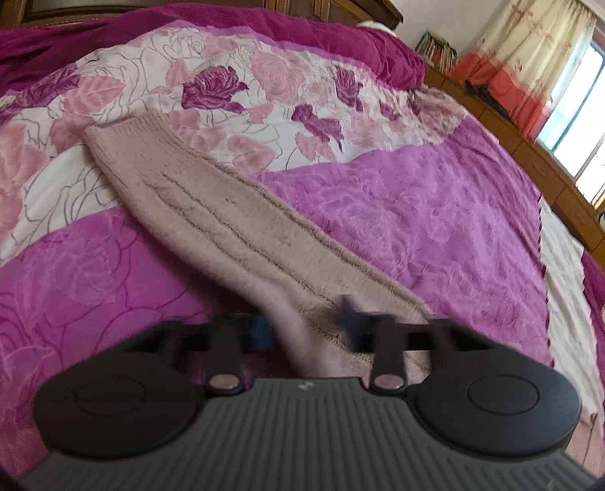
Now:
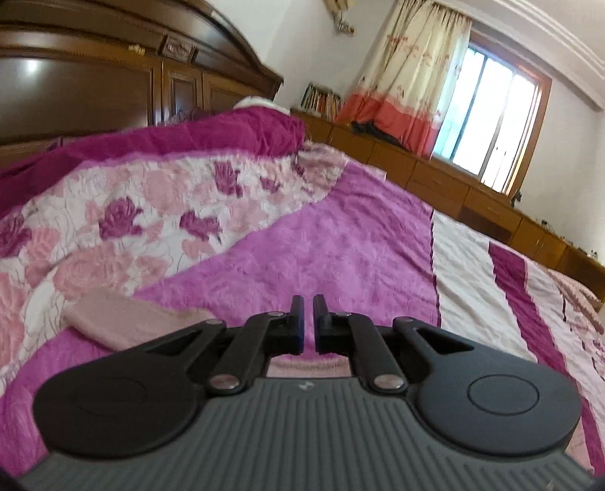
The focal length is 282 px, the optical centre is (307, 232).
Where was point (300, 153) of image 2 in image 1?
[417, 92]
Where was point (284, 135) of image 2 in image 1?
[406, 68]
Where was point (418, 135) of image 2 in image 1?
[528, 115]
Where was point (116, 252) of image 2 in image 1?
[201, 125]
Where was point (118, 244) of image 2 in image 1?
[206, 116]
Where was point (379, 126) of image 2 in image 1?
[492, 93]
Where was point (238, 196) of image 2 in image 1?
[358, 111]
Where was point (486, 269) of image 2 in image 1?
[577, 277]
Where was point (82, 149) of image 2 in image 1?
[178, 10]
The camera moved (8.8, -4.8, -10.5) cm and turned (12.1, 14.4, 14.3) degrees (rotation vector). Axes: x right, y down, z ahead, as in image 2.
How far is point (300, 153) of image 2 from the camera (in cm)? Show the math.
Same point in image 1: (417, 92)
Lens distortion: too large to triangulate
Depth by eye ≈ 132.1 cm
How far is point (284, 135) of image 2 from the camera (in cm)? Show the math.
Same point in image 1: (406, 68)
Lens distortion: too large to triangulate
Depth by eye ≈ 115.9 cm
